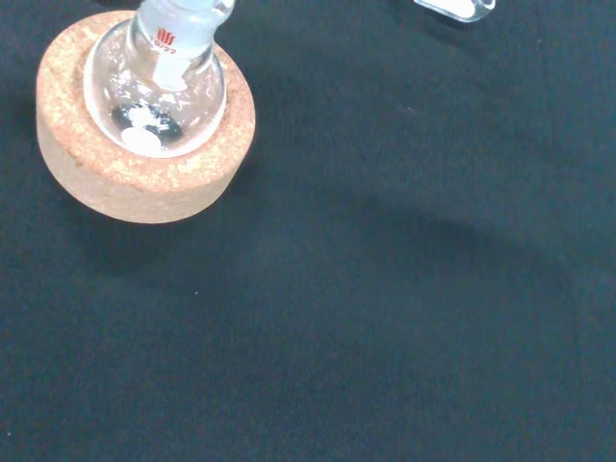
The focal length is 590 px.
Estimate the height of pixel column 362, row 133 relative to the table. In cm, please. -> It's 0.0 cm up.
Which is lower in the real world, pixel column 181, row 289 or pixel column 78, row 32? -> Pixel column 181, row 289 is lower.
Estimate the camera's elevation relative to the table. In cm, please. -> It's 21.6 cm up.
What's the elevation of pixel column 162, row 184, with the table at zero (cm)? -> Its height is 3.0 cm.
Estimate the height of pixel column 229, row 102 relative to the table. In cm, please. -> It's 3.1 cm up.
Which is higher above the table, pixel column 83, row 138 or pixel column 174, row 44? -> Pixel column 174, row 44 is higher.
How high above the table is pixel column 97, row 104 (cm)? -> Its height is 3.3 cm.
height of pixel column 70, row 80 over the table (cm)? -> It's 3.1 cm up.
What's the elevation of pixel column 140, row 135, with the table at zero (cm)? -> Its height is 3.2 cm.
